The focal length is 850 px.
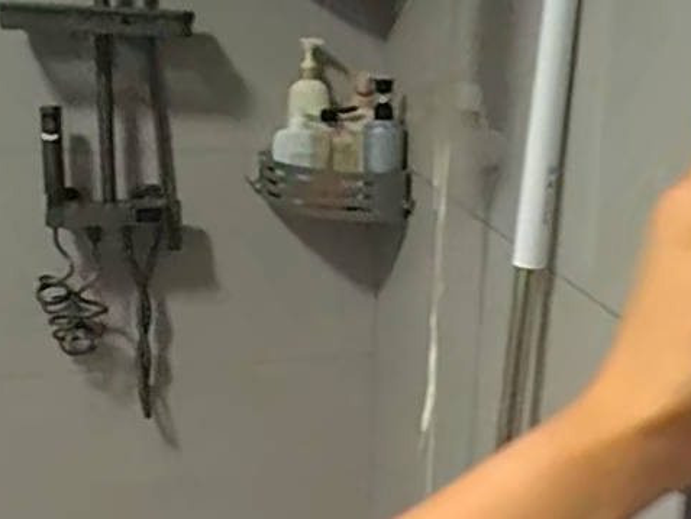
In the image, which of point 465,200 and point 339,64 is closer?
point 465,200

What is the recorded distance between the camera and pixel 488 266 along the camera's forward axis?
1007mm

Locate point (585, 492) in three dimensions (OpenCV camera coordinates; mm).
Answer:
(68, 66, 239)

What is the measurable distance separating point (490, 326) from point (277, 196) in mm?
503

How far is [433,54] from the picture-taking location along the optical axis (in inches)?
52.46

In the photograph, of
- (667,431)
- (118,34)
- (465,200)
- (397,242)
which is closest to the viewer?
(667,431)

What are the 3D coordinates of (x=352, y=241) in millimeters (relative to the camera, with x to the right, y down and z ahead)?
(12, -30, 1424)

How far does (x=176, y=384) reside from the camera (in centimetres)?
158.8

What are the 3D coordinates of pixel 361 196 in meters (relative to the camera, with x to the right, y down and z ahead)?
(0.025, -0.099, 1.342)

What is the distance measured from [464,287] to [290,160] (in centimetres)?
46.5

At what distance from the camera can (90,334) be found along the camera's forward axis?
1411 millimetres

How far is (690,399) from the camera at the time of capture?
0.233 m

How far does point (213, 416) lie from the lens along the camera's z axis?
5.416ft

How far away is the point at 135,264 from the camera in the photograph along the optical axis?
4.395ft

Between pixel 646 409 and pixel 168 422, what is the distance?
4.836ft

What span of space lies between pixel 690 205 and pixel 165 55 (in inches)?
51.22

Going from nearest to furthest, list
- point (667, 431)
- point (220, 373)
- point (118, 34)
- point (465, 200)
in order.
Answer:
point (667, 431) → point (465, 200) → point (118, 34) → point (220, 373)

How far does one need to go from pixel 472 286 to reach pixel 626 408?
2.550ft

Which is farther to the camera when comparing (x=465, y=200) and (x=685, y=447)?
(x=465, y=200)

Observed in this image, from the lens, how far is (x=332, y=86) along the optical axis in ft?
4.711

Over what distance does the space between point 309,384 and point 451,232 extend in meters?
0.770

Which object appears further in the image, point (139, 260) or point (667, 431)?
point (139, 260)

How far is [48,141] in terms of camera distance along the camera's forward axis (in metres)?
1.228
